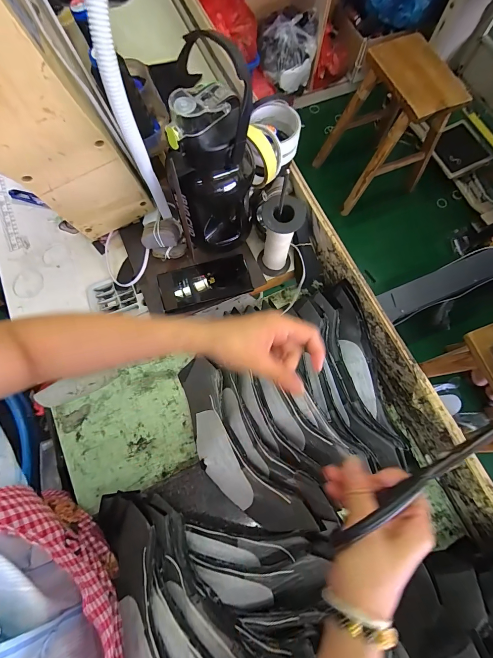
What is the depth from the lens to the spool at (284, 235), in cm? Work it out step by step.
Edges: (276, 194), (276, 274)
Real size across the line of sight: about 12.6 cm
Size in the image = 274 - 194 = 80 px
Focal length: about 300 px
Distance = focal length * real size / size in the image = 300 * 12.6 / 80 = 47.2 cm
